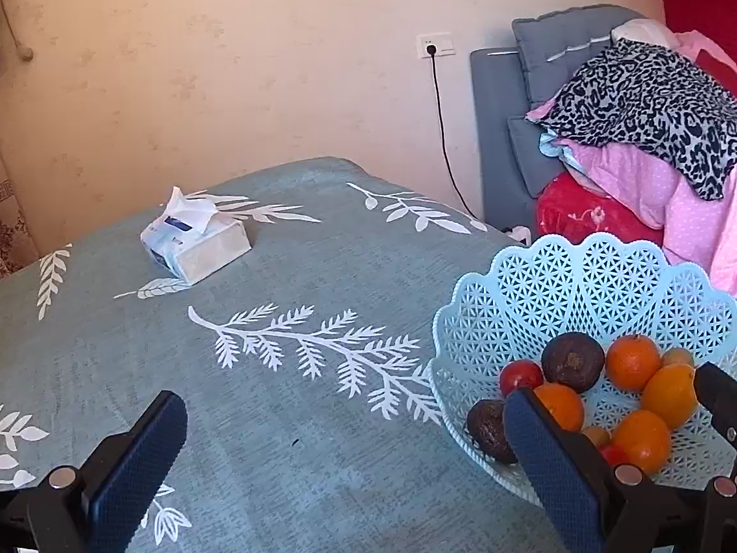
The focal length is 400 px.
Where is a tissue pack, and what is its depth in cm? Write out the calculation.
Position in the image: (192, 239)
Endpoints: (171, 273), (217, 210)
Size in the image = √((217 - 171)² + (273 - 210)²) = 78 px
Actual size ≈ 8.7 cm
Distance = focal length · actual size / size in the image = 400 · 8.7 / 78 = 44.6 cm
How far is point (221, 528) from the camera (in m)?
0.193
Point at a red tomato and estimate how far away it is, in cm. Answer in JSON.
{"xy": [522, 373], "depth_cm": 22.1}
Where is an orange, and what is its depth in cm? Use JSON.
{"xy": [562, 402], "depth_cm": 18.8}
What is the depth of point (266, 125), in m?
1.191
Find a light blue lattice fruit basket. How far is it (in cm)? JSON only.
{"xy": [608, 288], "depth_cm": 25.6}
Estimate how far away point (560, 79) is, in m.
1.299
